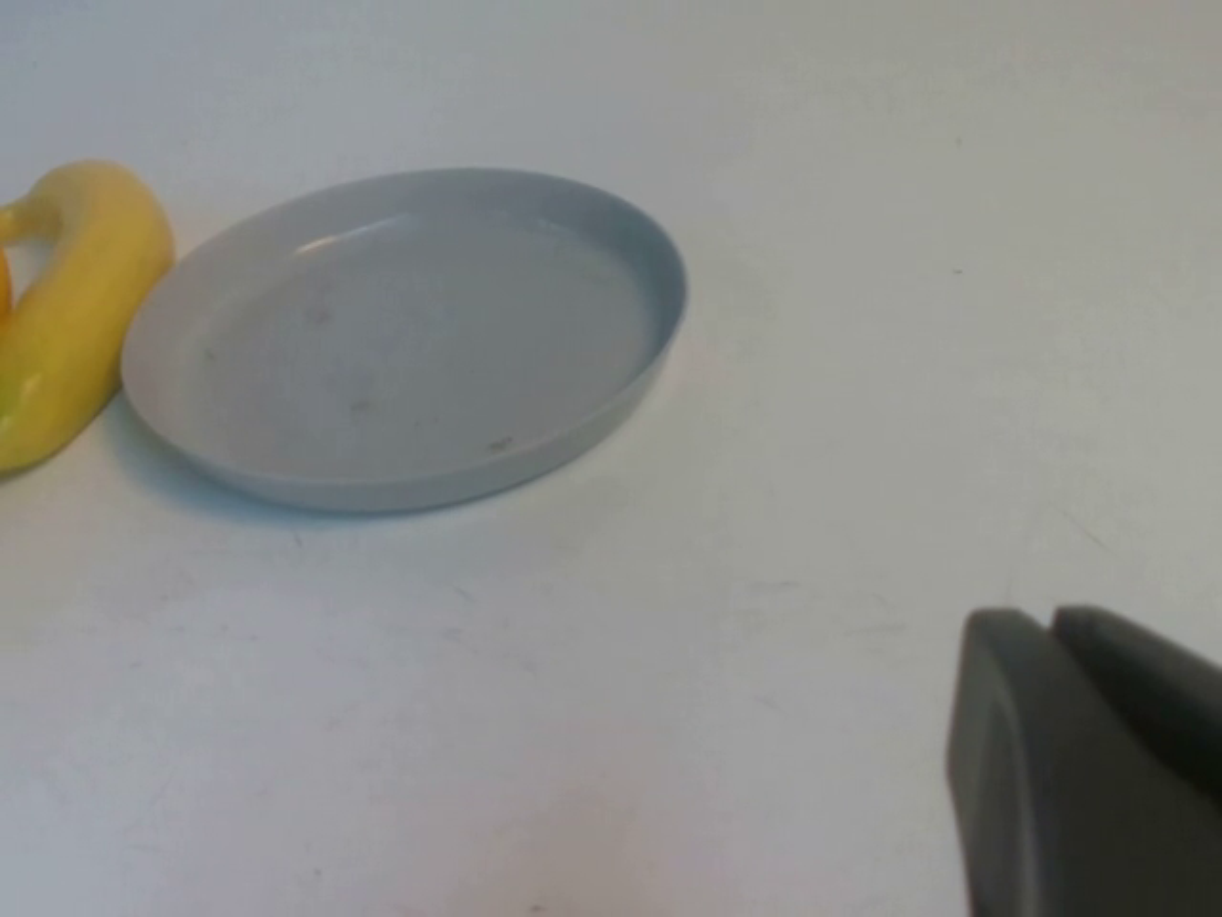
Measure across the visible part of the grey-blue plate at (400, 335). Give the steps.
True size ≈ 19.0 cm
Edge pixels: (123, 378), (684, 308)
Size in pixels = sqrt((684 - 123)^2 + (378 - 308)^2) = 565 px
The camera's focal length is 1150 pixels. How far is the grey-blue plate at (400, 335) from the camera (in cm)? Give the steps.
Depth = focal length * true size / size in pixels = 1150 * 19.0 / 565 = 38.7 cm
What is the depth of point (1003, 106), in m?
0.517
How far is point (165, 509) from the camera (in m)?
0.365
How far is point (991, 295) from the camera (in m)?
0.409
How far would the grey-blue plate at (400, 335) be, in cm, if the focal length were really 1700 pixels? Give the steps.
Depth = focal length * true size / size in pixels = 1700 * 19.0 / 565 = 57.2 cm
